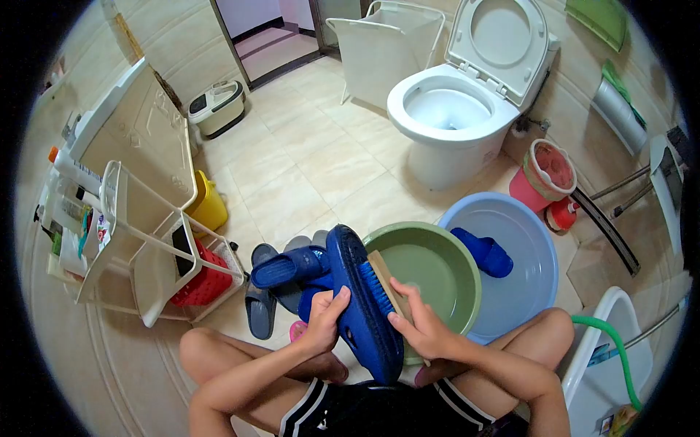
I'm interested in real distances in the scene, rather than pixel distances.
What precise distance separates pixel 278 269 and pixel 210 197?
1.349 feet

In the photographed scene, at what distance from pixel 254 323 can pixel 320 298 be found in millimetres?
559

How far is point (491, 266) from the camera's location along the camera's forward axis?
625 mm

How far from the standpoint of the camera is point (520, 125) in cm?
72.2

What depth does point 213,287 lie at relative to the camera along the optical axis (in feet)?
2.115

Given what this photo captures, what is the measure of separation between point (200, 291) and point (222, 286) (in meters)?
0.113

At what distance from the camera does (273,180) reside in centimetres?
95.7

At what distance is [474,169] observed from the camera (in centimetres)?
93.0

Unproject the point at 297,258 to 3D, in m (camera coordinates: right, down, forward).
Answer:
(-0.171, 0.110, 0.627)

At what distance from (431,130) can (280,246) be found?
0.650 metres

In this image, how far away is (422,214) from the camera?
86.2 cm

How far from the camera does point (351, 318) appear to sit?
28.7cm

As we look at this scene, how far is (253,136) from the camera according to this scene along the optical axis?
1.082 meters

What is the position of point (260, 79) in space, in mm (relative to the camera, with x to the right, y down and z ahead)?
(-691, -1016, 1277)

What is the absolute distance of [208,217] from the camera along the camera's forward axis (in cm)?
74.7

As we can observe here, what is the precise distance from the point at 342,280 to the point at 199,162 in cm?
118.3

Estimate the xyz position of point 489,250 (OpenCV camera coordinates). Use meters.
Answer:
(0.444, 0.103, 0.654)

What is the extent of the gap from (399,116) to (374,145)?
44.3 cm
